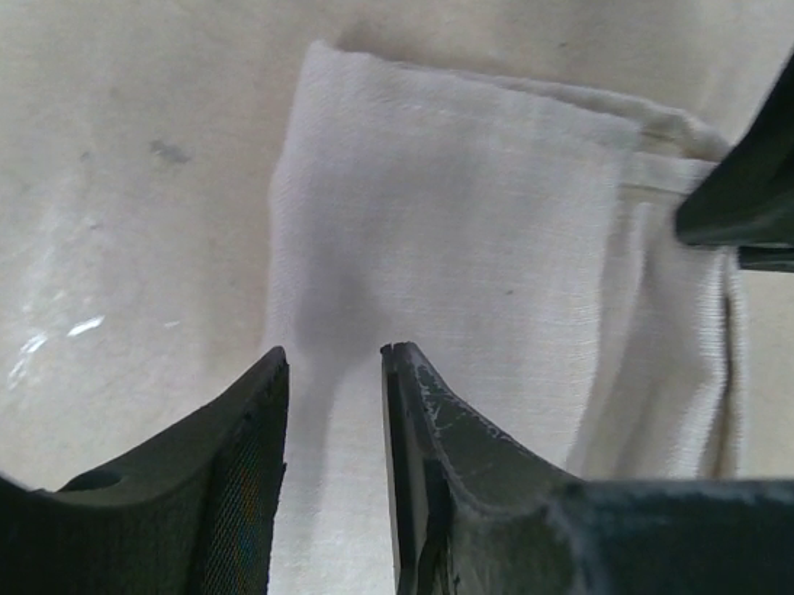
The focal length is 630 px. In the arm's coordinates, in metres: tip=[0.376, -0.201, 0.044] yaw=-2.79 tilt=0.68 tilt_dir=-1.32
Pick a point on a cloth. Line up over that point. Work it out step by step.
Cloth: pixel (478, 192)
Where the gripper would land: (342, 326)
Offset right in the image ≈ 0.037 m
Offset up in the image ≈ 0.037 m
Image right, in the arm's axes = (cos(yaw), sin(yaw)) = (cos(-2.79), sin(-2.79)) = (-0.939, -0.344)
Image up, in the arm's axes = (-sin(yaw), cos(yaw)) = (0.344, -0.939)
Move = offset right × image right + offset up × image up = 0.037 × (-0.939, -0.344) + 0.037 × (0.344, -0.939) = (-0.022, -0.047) m
New position = tip + move = (0.376, -0.201) + (-0.022, -0.047) = (0.354, -0.248) m
Length of the move = √((-0.022)² + (-0.047)²) = 0.052 m
Already lined up (within 0.02 m)? 0.052 ≥ 0.02, so no
